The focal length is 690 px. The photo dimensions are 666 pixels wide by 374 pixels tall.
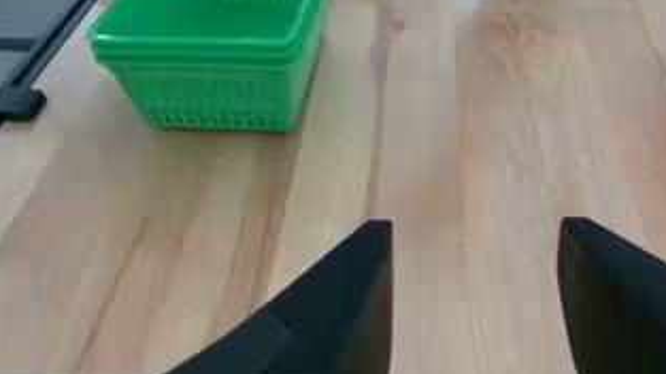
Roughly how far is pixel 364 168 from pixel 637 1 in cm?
28.1

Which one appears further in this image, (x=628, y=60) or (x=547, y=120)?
(x=628, y=60)

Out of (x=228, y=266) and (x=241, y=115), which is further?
(x=241, y=115)

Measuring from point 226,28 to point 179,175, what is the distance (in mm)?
143

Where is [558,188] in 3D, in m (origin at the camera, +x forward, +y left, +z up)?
(0.365, -0.122, -0.001)

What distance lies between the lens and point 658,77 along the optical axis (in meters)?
0.432

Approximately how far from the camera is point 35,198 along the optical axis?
0.389 m

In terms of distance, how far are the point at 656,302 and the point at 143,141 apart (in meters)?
0.375

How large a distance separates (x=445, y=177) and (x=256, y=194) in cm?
10.3

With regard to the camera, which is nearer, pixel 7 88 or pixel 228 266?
pixel 228 266

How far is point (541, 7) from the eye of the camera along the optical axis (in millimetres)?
507

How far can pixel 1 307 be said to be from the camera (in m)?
0.336

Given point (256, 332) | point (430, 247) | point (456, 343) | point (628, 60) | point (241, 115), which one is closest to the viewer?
point (256, 332)

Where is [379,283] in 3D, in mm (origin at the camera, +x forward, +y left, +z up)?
(86, -6, -12)

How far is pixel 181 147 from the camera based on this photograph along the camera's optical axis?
411 mm

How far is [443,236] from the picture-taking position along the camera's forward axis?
346 mm

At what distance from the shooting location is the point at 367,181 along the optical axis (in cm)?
37.9

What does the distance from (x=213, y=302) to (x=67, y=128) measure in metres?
0.172

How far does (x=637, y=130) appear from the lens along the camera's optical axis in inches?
15.51

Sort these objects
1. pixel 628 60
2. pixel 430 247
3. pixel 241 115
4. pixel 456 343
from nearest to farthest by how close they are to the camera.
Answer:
1. pixel 456 343
2. pixel 430 247
3. pixel 241 115
4. pixel 628 60

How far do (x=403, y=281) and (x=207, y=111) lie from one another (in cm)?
14.7

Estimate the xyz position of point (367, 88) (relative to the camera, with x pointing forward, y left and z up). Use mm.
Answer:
(443, -23, 64)

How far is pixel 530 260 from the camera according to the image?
331 millimetres
